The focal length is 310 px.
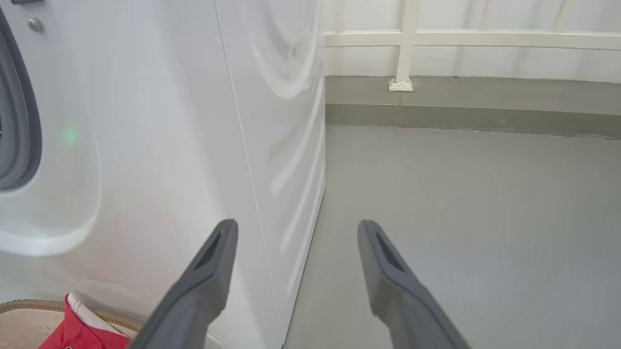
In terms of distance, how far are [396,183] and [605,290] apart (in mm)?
388

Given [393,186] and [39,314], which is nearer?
[39,314]

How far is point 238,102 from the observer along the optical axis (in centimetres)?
20.8

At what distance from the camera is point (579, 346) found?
1.348ft

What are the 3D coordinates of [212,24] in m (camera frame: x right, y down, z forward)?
(-0.055, -0.086, 0.168)

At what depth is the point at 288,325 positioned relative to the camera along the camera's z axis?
424mm

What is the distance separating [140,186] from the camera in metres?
0.20

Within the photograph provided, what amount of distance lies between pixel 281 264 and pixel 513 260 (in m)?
0.42

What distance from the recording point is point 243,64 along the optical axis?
21.2cm

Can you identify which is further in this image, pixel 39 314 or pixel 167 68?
pixel 39 314

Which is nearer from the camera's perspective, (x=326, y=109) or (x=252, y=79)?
(x=252, y=79)

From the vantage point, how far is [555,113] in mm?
820

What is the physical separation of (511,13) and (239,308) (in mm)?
1021

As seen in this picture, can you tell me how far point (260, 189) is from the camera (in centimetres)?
26.9

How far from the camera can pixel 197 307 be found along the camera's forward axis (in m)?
0.06

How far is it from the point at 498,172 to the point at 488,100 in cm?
27.0

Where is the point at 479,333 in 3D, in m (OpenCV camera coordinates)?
(0.238, 0.225, 0.432)

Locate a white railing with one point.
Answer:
[405,37]
